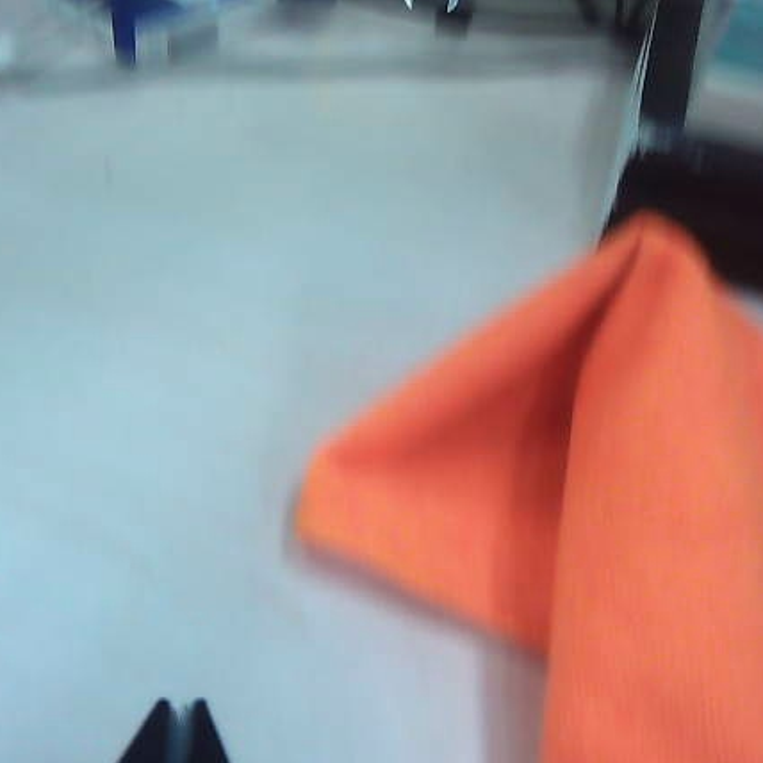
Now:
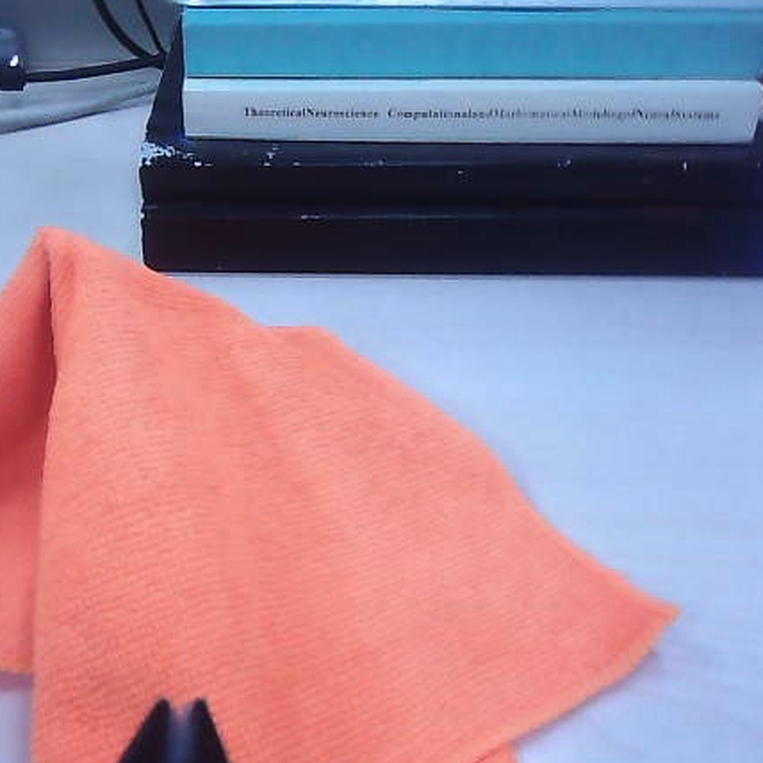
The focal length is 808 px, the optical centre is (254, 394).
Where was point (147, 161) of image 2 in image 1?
[640, 155]
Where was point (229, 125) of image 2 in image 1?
[741, 135]
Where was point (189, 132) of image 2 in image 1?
[690, 125]
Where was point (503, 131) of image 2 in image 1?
out of view
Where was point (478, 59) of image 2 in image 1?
out of view
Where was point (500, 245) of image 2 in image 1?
out of view
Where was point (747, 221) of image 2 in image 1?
out of view
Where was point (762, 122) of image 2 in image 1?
out of view
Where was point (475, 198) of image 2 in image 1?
out of view
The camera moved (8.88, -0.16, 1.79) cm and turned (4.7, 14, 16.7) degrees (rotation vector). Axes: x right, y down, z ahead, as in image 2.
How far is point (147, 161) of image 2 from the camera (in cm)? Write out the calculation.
Match in image 1: (640, 155)
Lens distortion: small
Corrected for the turn = (640, 155) rotated by (-4.7, -14, -16.7) degrees = (350, 175)
Disparity in x = 350 - 147 = 203 px
Pixels from centre = 350 - 254 = 96 px
Depth = (focal length · move right - pixels from centre · move ahead) / disparity = (808 · 8.88 - 96 · 1.79) / 203 = (7175.04 - 171.84) / 203 = 7003.2 / 203 = 34.5 cm
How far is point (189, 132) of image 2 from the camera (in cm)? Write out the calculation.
Match in image 1: (690, 125)
Lens distortion: small
Corrected for the turn = (690, 125) rotated by (-4.7, -14, -16.7) degrees = (382, 140)
Disparity in x = 382 - 189 = 193 px
Pixels from centre = 382 - 254 = 128 px
Depth = (focal length · move right - pixels from centre · move ahead) / disparity = (808 · 8.88 - 128 · 1.79) / 193 = (7175.04 - 229.12) / 193 = 6945.92 / 193 = 36.0 cm
